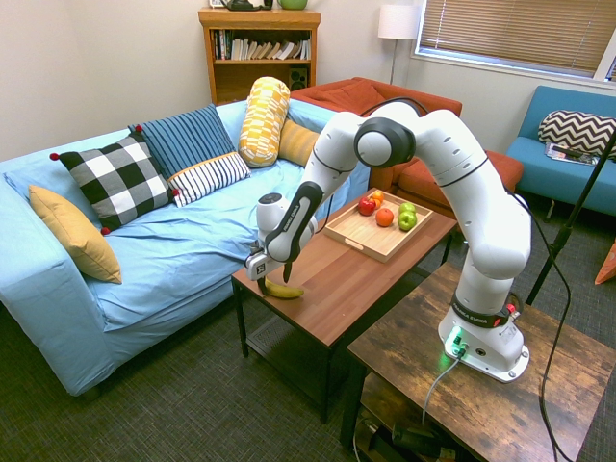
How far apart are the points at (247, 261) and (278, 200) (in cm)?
20.9
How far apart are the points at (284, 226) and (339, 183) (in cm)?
17.7
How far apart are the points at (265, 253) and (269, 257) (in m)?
0.03
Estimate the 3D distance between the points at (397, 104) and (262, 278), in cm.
65.6
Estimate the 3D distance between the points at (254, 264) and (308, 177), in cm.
35.0
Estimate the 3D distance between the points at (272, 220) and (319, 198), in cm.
21.0
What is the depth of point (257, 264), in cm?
114.0
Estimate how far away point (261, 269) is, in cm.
116.1
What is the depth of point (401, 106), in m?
0.81
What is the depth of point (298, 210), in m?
0.94
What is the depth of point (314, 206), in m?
0.93
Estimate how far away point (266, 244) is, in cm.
112.6
